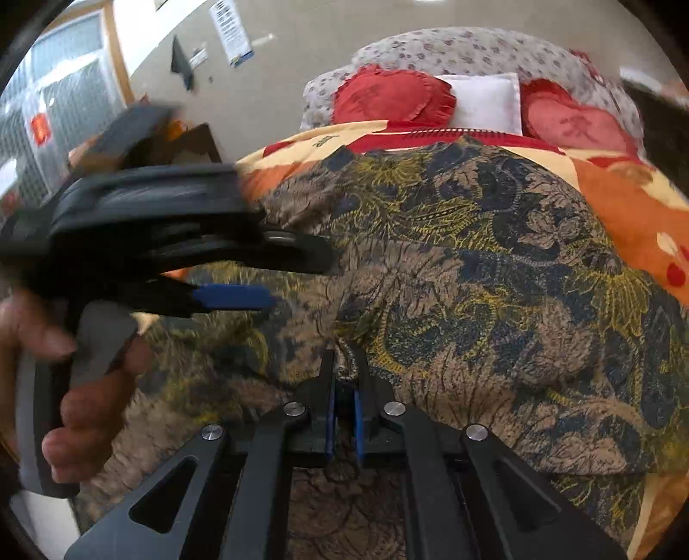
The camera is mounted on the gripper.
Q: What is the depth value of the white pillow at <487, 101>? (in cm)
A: 51.1cm.
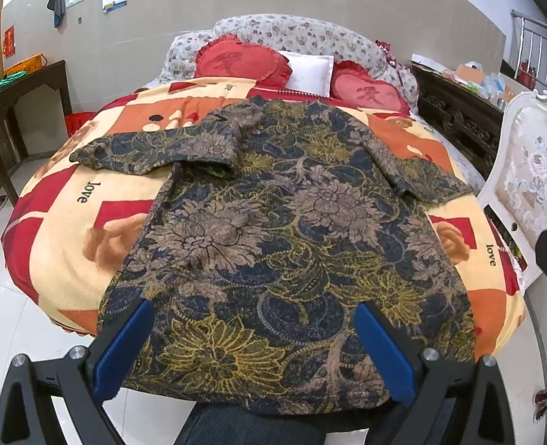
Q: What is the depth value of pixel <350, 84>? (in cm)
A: 95.8cm.
